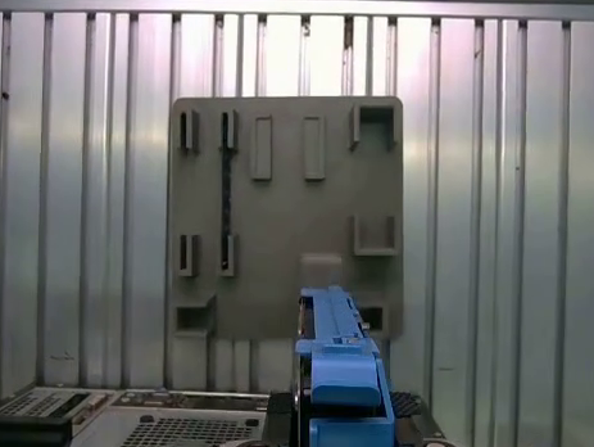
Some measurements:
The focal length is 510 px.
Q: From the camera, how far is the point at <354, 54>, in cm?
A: ~47 cm
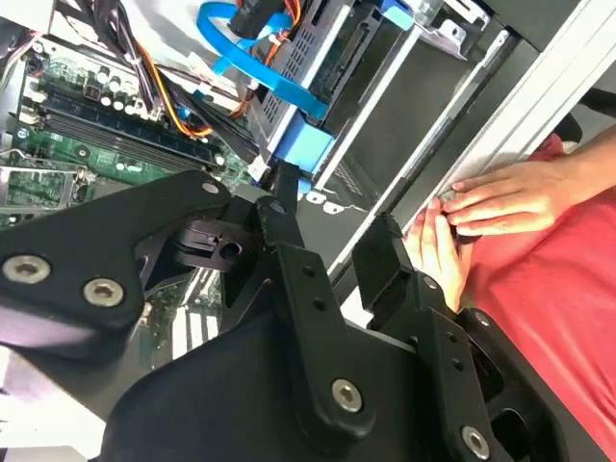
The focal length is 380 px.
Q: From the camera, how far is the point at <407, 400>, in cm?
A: ~8 cm
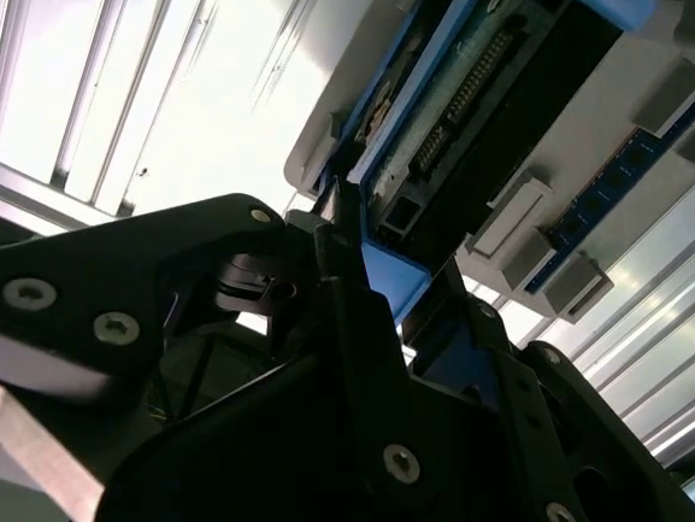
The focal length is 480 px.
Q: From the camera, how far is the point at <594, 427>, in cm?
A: ~10 cm
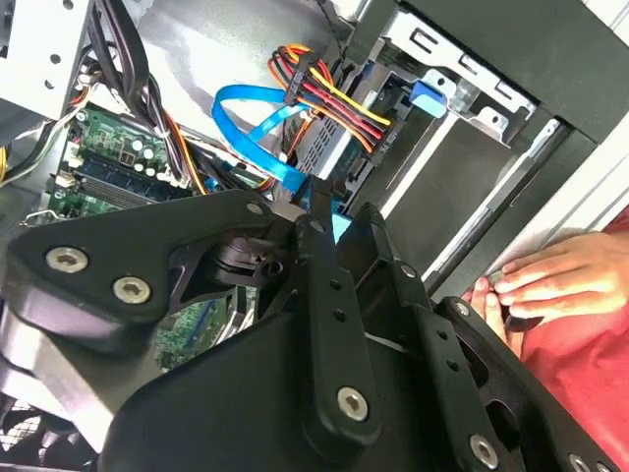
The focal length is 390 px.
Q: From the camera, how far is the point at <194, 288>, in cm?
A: ~10 cm
